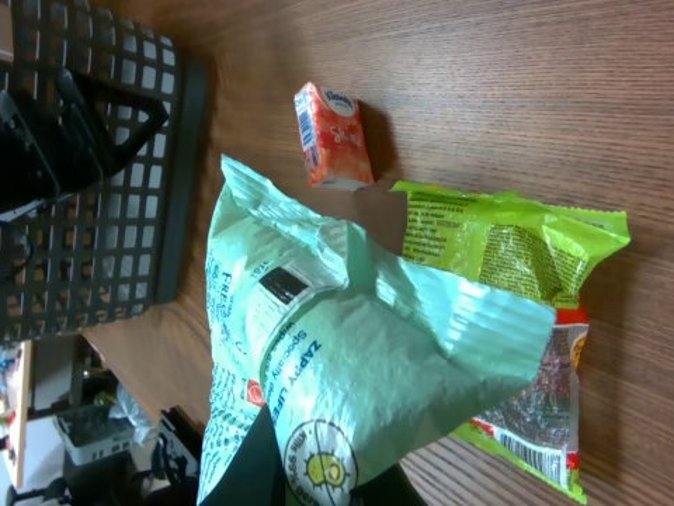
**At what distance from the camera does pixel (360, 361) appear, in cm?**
Around 7.5 cm.

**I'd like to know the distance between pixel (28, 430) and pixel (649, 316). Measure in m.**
Around 2.985 m.

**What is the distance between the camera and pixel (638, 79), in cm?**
Around 23.5 cm.

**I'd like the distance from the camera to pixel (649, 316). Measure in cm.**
Around 23.3 cm.

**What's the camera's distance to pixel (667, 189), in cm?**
Around 22.7 cm.

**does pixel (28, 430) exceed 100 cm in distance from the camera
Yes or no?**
Yes.

